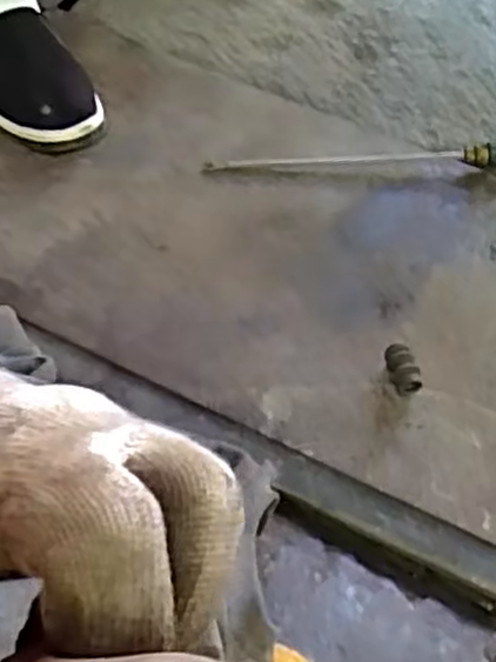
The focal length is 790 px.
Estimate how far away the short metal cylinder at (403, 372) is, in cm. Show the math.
Opposite edges: (394, 342), (411, 394)
Real size: about 4.3 cm
Apparent size = sqrt((411 - 394)^2 + (394 - 342)^2) = 55 px
Depth = focal length * real size / apparent size = 790 * 4.3 / 55 = 61.8 cm
